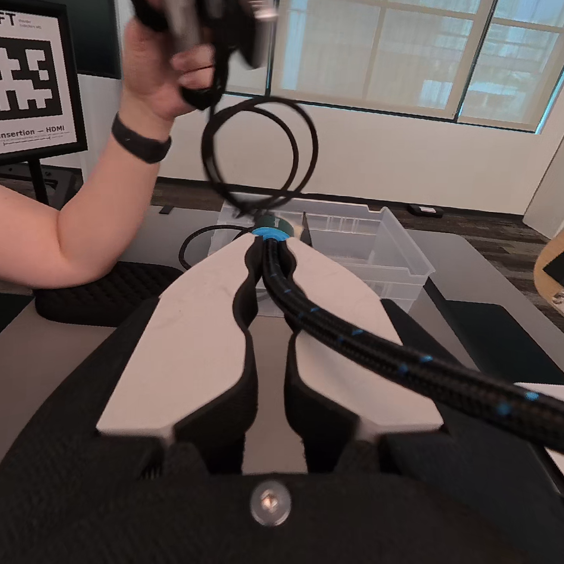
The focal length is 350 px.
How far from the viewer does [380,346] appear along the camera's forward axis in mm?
72

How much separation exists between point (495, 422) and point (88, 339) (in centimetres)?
44.2

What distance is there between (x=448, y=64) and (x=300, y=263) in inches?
127.47

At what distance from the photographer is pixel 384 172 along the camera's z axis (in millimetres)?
2944

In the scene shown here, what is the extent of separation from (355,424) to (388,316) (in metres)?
0.032

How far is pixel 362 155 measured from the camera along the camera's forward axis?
2854 mm

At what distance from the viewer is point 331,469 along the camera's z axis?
1.047 feet

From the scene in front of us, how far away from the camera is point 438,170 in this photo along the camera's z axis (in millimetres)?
2952

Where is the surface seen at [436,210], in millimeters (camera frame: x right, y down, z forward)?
(1339, -642, 3002)

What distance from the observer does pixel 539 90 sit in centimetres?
269.4

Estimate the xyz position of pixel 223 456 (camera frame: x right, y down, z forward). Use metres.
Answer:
(-0.052, 0.152, 0.317)

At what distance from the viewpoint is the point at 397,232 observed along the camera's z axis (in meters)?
0.538

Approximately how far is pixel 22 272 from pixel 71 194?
1.264 m

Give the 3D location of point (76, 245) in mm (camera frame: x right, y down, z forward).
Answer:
(-259, -48, 430)

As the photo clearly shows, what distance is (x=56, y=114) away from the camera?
78.1cm

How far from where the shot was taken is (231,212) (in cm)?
60.2
